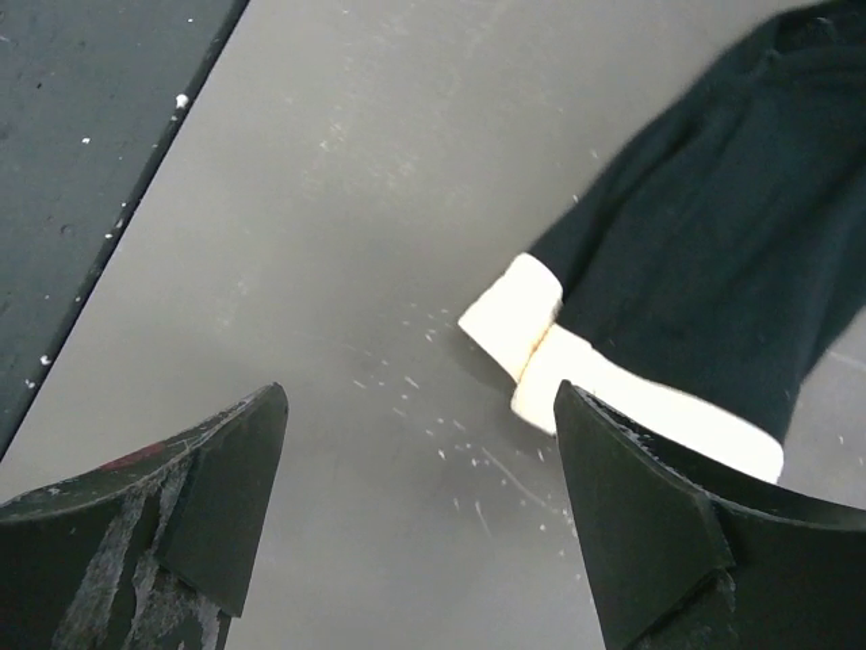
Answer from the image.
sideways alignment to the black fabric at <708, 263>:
11.2 cm to the right.
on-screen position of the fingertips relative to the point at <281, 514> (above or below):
Above.
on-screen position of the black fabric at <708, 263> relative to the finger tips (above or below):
Above.
